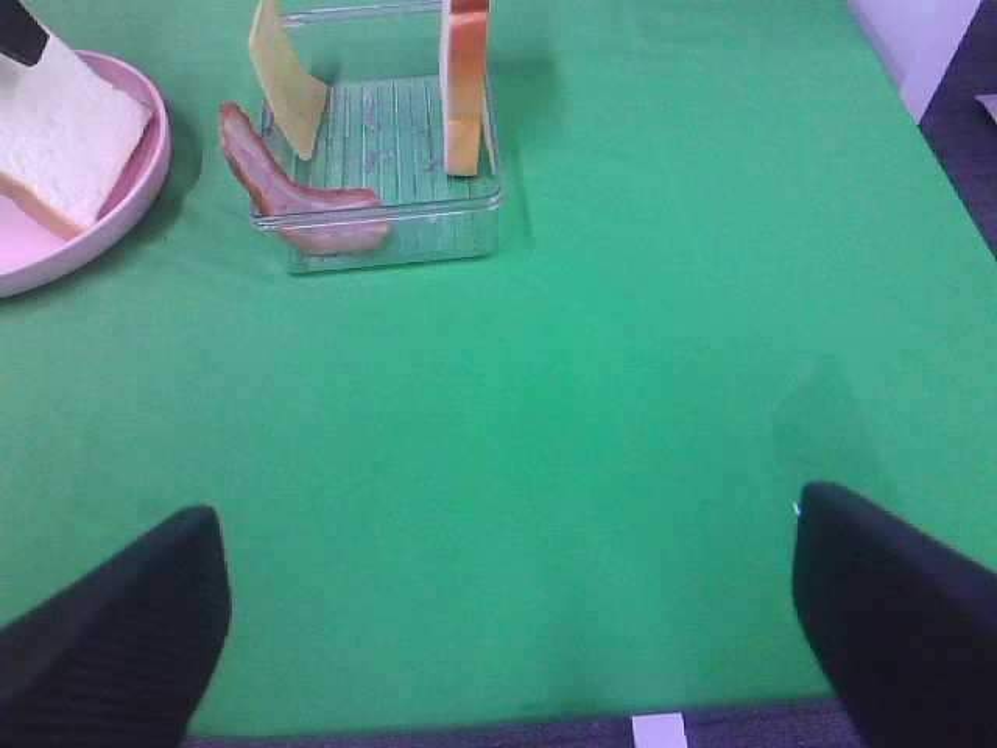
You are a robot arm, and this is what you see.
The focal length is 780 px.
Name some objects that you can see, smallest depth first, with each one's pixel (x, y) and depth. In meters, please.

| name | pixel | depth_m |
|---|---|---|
| white bread slice | [463, 53] | 0.413 |
| pink plate | [31, 256] | 0.446 |
| white bread slice | [67, 136] | 0.471 |

